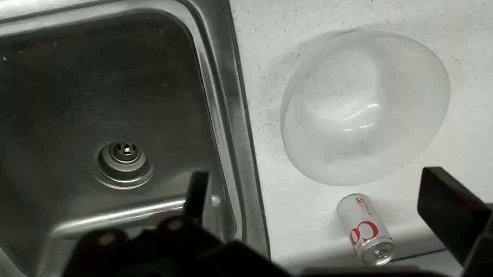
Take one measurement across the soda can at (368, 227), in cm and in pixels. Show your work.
Physical span ≈ 5.6 cm
Endpoints: (349, 239), (381, 221)
Apparent span = √((381 - 349)² + (239 - 221)²) = 37 px
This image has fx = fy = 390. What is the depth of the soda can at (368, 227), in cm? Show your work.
Distance = focal length · physical span / apparent span = 390 · 5.6 / 37 = 59.0 cm
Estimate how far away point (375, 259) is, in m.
0.589
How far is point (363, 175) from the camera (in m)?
0.514
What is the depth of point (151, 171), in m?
0.710
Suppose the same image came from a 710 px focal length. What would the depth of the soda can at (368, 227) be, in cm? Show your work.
Distance = focal length · physical span / apparent span = 710 · 5.6 / 37 = 107.5 cm
